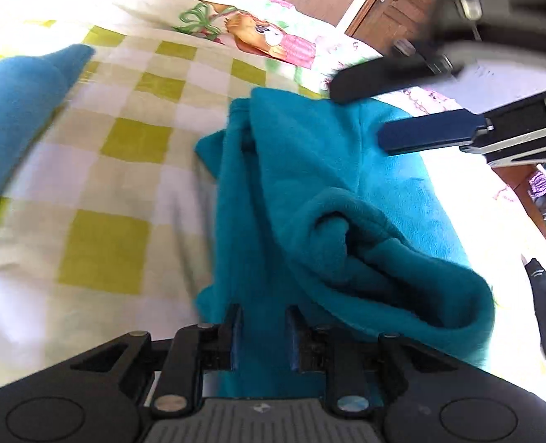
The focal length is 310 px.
farther-by the surface at <75, 243> vs the surface at <179, 370> (meters)	0.097
closer one (the surface at <249, 109>, the surface at <121, 101>)	surface at <249, 109>
camera depth of the surface at <114, 156> (meters)	0.220
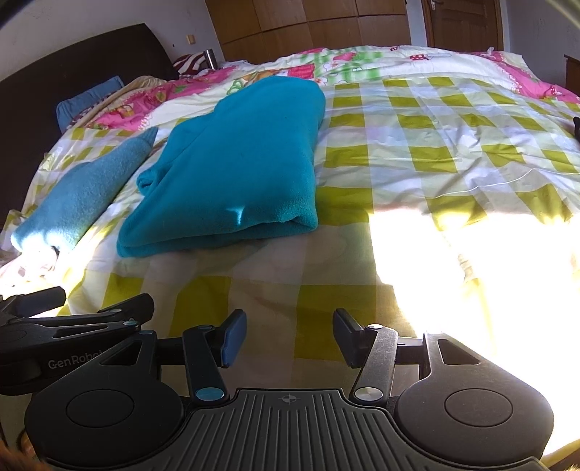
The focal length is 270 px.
farther-by the surface at <221, 49> vs the surface at <95, 307> (meters)	1.743
closer one (the surface at <82, 147>, the surface at <347, 333>)	surface at <347, 333>
camera depth of the surface at <185, 290> (meters)	0.226
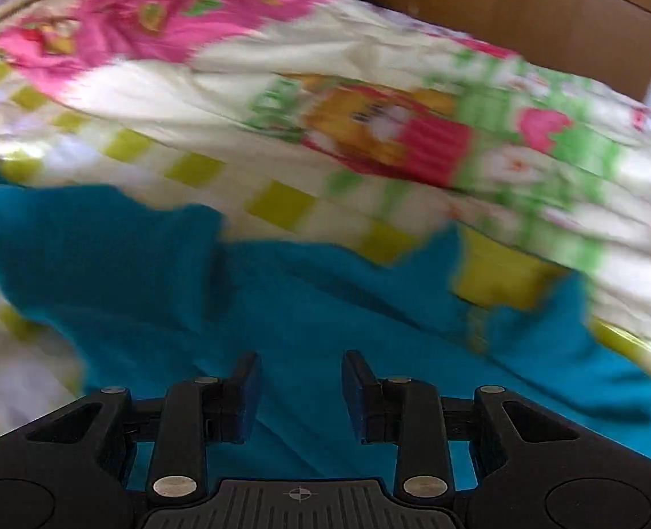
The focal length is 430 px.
closer one (the surface at <393, 0>, the surface at <620, 202>)	surface at <620, 202>
camera depth of the surface at <250, 469> (meters)	0.225
